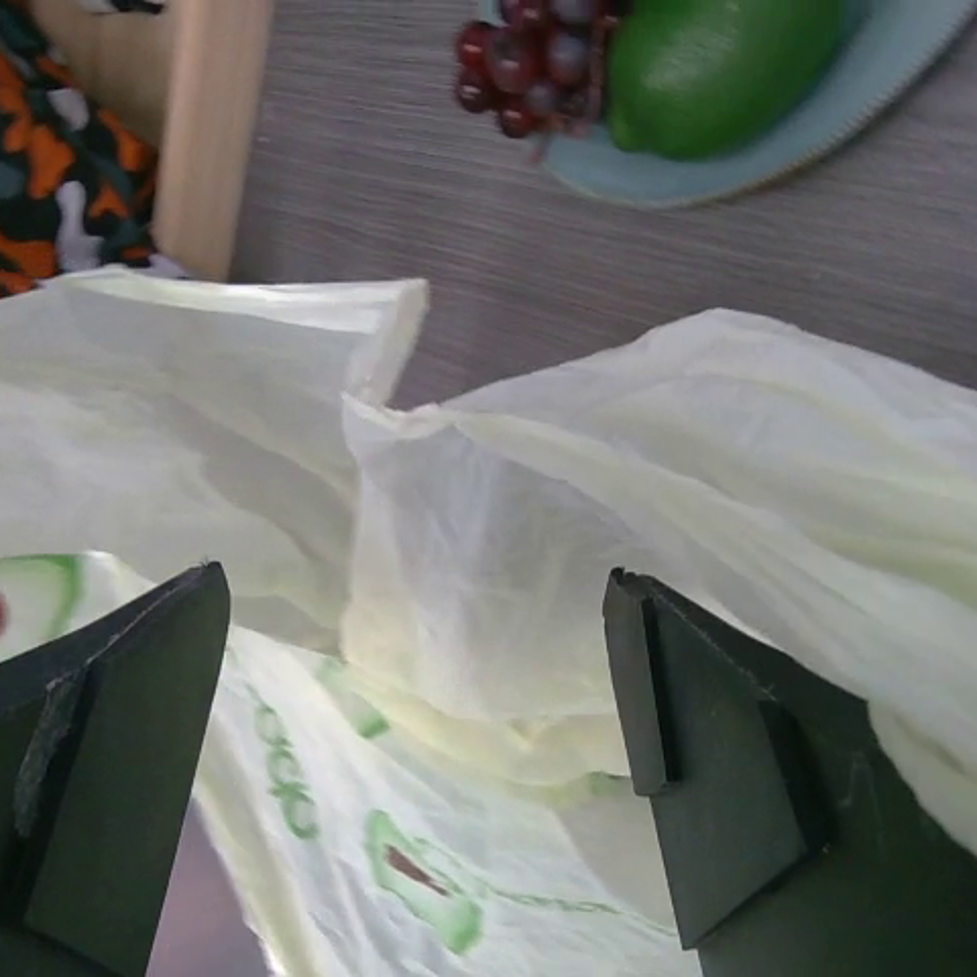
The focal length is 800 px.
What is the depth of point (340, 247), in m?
0.477
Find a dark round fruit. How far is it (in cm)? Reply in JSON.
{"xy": [477, 96], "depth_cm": 33.7}
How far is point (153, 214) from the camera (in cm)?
51.4
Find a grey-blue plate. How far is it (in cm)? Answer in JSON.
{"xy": [898, 39], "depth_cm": 26.7}
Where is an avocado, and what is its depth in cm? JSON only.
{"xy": [703, 72], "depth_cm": 26.4}
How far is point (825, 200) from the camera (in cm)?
30.2
